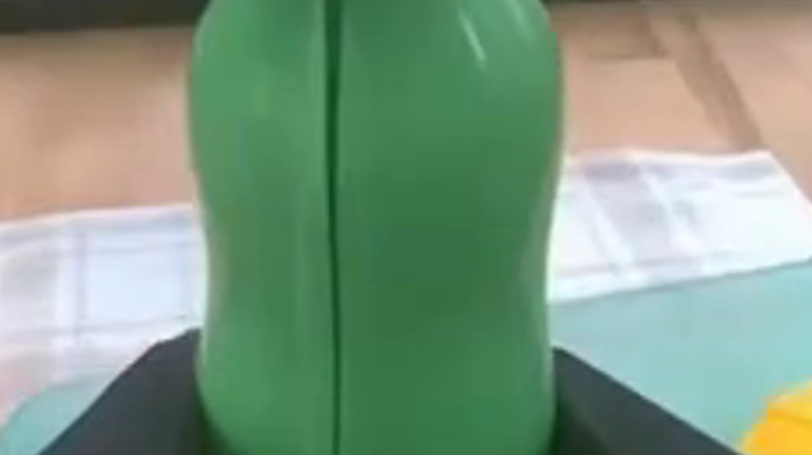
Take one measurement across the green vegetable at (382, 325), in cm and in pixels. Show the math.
True span ≈ 2.6 cm
Edges: (201, 325), (547, 325)
Span in pixels = 547 - 201 = 346 px
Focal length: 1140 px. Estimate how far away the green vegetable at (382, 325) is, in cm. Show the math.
Distance from the camera = focal length · true span / span in pixels = 1140 · 2.6 / 346 = 8.6 cm
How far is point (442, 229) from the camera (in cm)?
7.8
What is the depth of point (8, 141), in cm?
48.3
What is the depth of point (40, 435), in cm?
25.8
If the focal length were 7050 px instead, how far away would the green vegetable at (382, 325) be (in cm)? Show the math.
Distance from the camera = focal length · true span / span in pixels = 7050 · 2.6 / 346 = 53.0 cm
